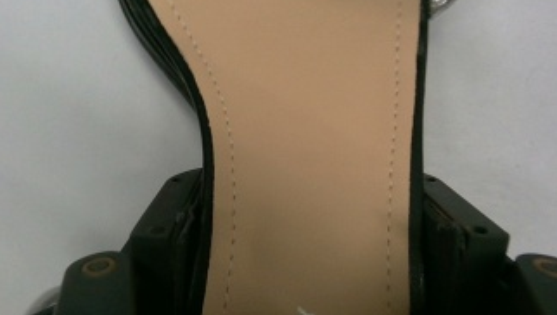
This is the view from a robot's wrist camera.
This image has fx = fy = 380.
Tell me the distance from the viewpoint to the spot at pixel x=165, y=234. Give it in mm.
67 mm
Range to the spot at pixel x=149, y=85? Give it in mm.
116 mm
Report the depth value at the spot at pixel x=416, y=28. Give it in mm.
84 mm
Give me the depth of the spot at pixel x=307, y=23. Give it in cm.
8.4 cm
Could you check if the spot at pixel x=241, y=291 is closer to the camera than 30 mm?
nope
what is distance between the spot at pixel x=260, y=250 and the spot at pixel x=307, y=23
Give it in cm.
5.0 cm
